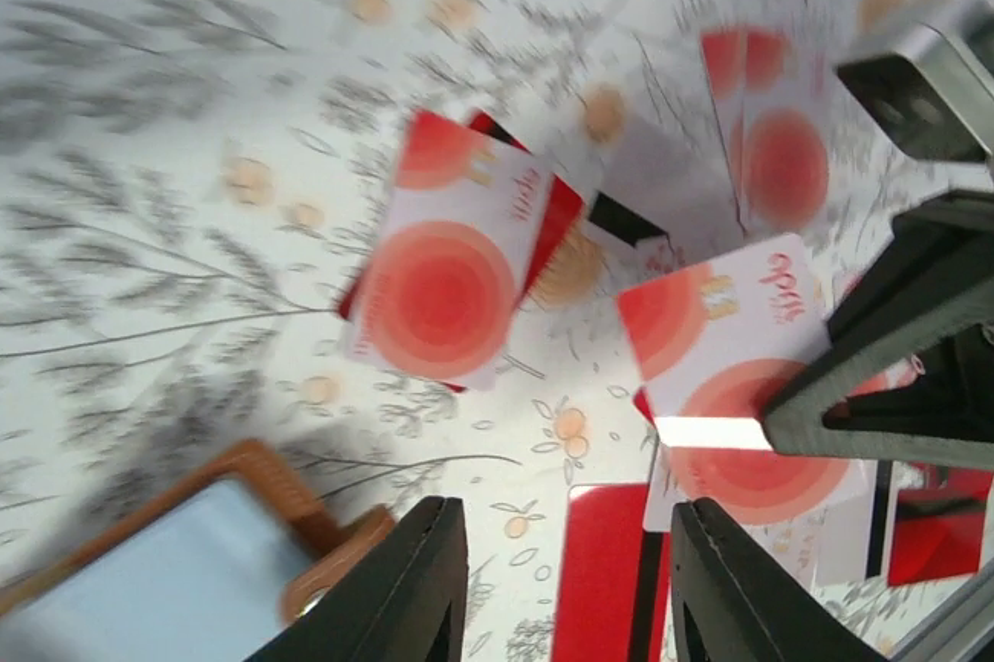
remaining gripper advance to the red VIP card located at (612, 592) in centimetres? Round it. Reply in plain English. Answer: 12 centimeters.
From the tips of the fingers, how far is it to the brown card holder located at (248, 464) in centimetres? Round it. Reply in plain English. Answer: My estimate: 12 centimeters.
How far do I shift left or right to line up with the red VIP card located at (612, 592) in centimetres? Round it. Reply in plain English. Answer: Best guess: 2 centimeters to the right.
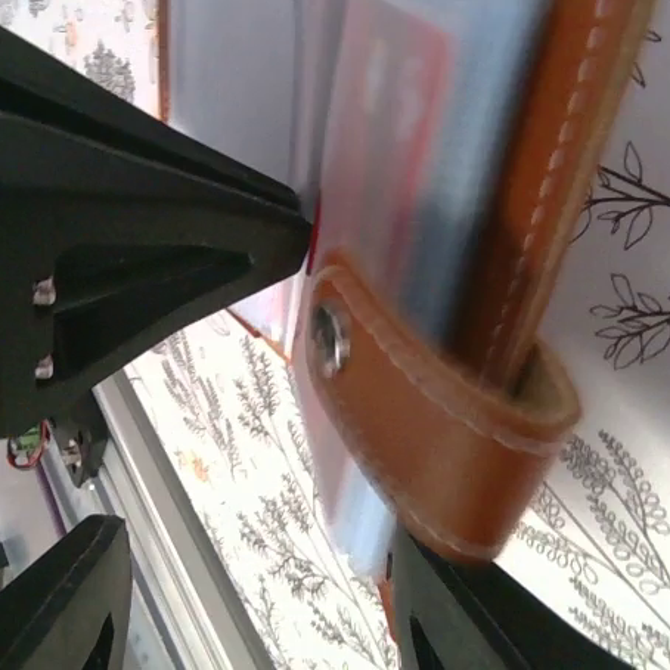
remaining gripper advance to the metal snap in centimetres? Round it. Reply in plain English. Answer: 2 centimeters.
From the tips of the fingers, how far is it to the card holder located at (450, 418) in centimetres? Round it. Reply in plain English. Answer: My estimate: 4 centimeters.
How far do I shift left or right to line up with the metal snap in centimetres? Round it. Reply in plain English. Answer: Best guess: 1 centimeter to the right.
